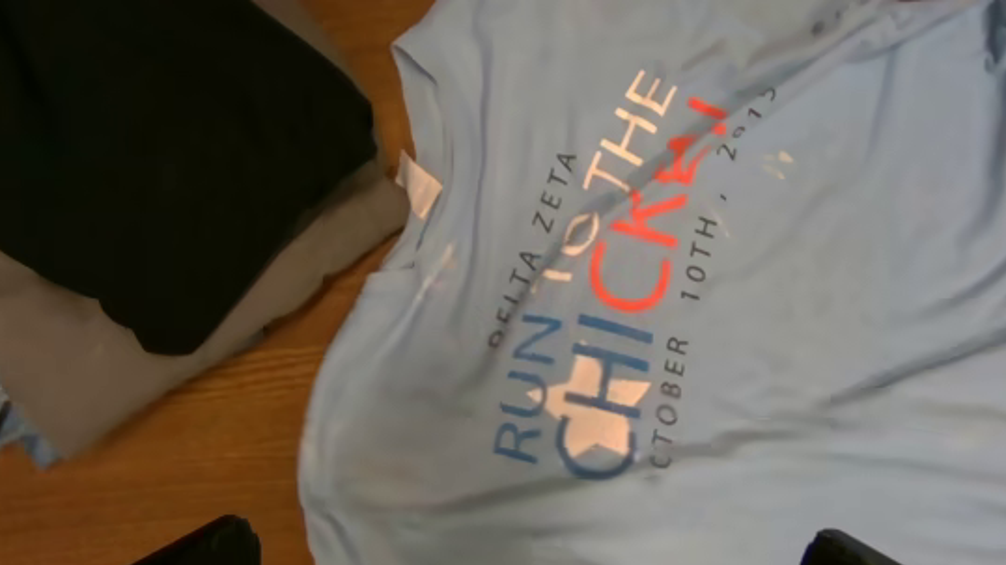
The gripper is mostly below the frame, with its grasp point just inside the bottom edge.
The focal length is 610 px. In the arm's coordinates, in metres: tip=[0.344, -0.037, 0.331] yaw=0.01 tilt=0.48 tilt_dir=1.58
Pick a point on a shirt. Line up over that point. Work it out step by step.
Shirt: at (812, 280)
Where the gripper would land: (533, 393)
Gap right in the picture ≈ 0.199 m
Gap up in the picture ≈ 0.082 m
Picture right, in the arm's axes = (cos(yaw), sin(yaw)) = (cos(0.01), sin(0.01)) = (1.000, 0.010)
Picture up, in the arm's axes = (-sin(yaw), cos(yaw)) = (-0.010, 1.000)
Move = gap right * picture right + gap up * picture up = 0.199 * (1.000, 0.010) + 0.082 * (-0.010, 1.000) = (0.198, 0.084) m
New position = tip + move = (0.344, -0.037) + (0.198, 0.084) = (0.542, 0.047) m
Length of the move = sqrt(0.198^2 + 0.084^2) = 0.215 m
Lined up before the move (within 0.02 m)? 0.215 >= 0.02, so no
